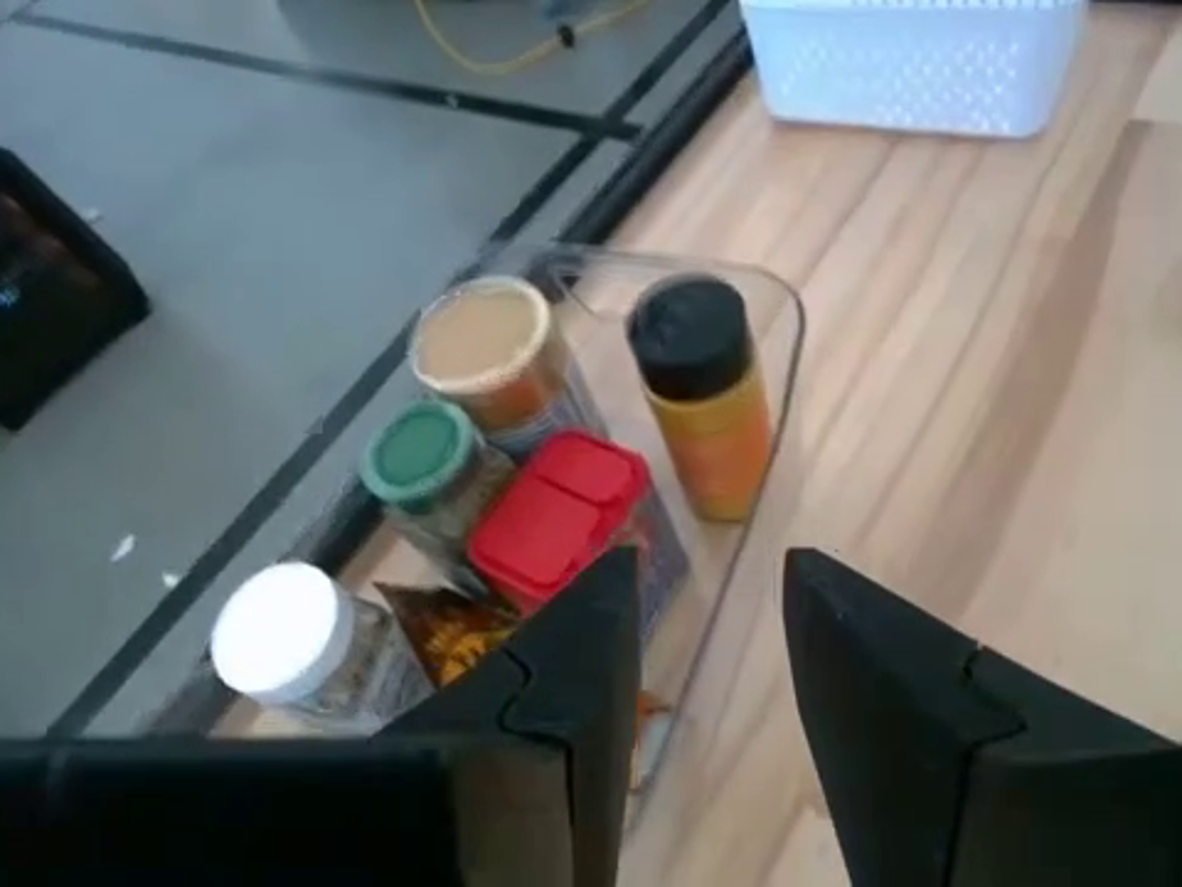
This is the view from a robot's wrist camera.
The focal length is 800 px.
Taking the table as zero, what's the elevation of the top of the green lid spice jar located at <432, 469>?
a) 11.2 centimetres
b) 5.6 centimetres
a) 11.2 centimetres
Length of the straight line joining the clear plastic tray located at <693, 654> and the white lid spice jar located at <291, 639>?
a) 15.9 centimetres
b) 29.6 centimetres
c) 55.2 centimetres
a) 15.9 centimetres
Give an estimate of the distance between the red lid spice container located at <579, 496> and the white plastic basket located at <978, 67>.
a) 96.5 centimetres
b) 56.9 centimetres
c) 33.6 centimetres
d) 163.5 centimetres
c) 33.6 centimetres
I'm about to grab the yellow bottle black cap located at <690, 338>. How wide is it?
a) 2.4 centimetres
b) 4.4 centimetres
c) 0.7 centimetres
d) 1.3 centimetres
b) 4.4 centimetres
